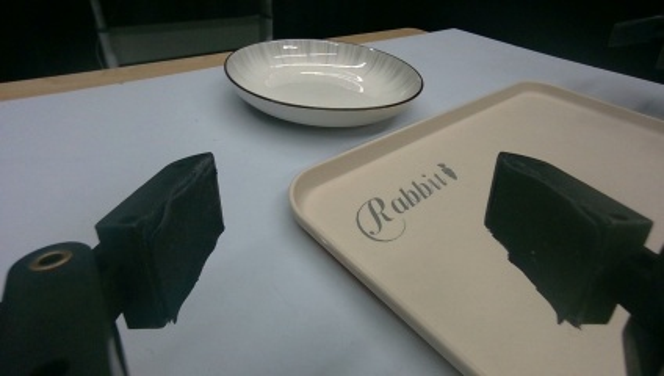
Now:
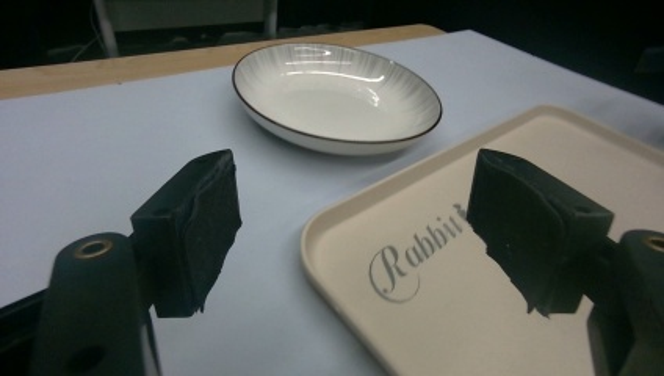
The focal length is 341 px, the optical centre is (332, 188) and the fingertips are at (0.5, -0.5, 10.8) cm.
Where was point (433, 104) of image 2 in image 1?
[415, 81]
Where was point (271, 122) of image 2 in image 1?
[262, 99]
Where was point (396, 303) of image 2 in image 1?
[383, 242]
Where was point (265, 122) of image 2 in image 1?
[256, 100]
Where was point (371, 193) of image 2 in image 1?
[357, 154]
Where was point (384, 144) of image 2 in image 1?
[368, 111]
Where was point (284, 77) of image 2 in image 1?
[273, 69]
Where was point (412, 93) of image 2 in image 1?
[397, 75]
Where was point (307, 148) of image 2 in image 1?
[297, 122]
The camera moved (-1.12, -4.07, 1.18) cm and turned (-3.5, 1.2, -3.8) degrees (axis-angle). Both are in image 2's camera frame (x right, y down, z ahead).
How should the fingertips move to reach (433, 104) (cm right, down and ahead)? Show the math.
Same point in image 1: (415, 81)
Lens distortion: small
Without the rotation = (415, 81) rotated by (3.5, -1.2, 3.8) degrees = (417, 64)
Parallax in y = 64 - 104 = -40 px
Pixels from centre = 64 - 188 = -124 px
Depth = (focal length · move down - pixels from centre · move ahead) / parallax = (341 · (-4.07) - (-124) · 1.18) / (-40) = (-1387.87 - (-146.32)) / (-40) = -1241.55 / (-40) = 31.0 cm
Right of the camera = (x - centre x) · depth / focal length = (433 - 332) · 31.0 / 341 = 9.2 cm
Down from the camera = (y - centre y) · depth / focal length = (104 - 188) · 31.0 / 341 = -7.6 cm
From the fingertips = (right, down, depth) - fingertips = (9.2, -7.6, 31.0) - (0.5, -0.5, 10.8) = (8.7, -7.1, 20.2) cm
Between the fingers? no
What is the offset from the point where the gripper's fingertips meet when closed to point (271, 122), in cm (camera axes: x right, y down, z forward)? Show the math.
Same point in image 1: (262, 99)
Lens distortion: small
Without the rotation = (262, 99) rotated by (3.5, -1.2, 3.8) degrees = (260, 71)
Parallax in y = 71 - 122 = -51 px
Pixels from centre = 71 - 188 = -117 px
Depth = (focal length · move down - pixels from centre · move ahead) / parallax = (341 · (-4.07) - (-117) · 1.18) / (-51) = (-1387.87 - (-138.06)) / (-51) = -1249.81 / (-51) = 24.5 cm
Right of the camera = (x - centre x) · depth / focal length = (271 - 332) · 24.5 / 341 = -4.4 cm
Down from the camera = (y - centre y) · depth / focal length = (122 - 188) · 24.5 / 341 = -4.7 cm
From the fingertips = (right, down, depth) - fingertips = (-4.4, -4.7, 24.5) - (0.5, -0.5, 10.8) = (-4.9, -4.2, 13.7) cm
Between the fingers? no
